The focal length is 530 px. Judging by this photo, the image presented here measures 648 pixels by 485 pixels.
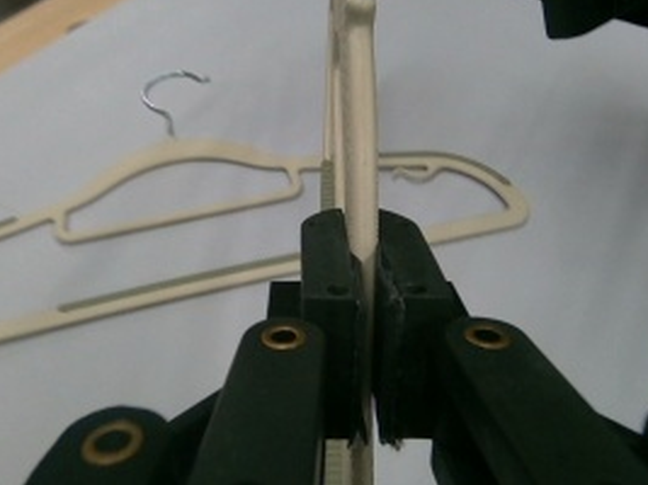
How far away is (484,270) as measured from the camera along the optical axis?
309 mm

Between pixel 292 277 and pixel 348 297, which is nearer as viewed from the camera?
pixel 348 297

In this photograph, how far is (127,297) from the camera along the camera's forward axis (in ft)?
0.941

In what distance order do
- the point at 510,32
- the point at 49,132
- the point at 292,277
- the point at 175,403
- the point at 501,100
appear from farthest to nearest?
the point at 510,32, the point at 501,100, the point at 49,132, the point at 292,277, the point at 175,403

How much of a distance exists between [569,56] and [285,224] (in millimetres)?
291

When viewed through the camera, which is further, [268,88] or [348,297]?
[268,88]

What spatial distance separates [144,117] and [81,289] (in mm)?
147

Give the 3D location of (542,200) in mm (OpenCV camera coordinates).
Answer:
(140, -27, 342)

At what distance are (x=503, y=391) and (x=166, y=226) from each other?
284 mm

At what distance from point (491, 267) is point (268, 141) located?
171 mm

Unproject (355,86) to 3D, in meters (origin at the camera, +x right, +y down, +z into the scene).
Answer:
(0.005, -0.026, 0.088)

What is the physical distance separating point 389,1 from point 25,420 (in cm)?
44.0

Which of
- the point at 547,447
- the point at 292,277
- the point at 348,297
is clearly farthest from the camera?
the point at 292,277

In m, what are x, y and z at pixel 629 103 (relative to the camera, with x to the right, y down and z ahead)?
(0.231, -0.106, 0.402)

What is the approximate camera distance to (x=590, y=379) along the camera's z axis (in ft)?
0.893

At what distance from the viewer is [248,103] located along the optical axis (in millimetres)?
392

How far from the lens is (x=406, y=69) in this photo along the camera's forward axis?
0.422 meters

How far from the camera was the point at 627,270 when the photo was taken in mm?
312

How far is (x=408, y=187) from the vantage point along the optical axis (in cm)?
34.5

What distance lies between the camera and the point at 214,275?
0.976ft

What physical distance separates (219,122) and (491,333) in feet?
1.096

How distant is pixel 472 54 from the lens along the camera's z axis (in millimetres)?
435

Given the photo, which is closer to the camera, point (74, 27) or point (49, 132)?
point (49, 132)
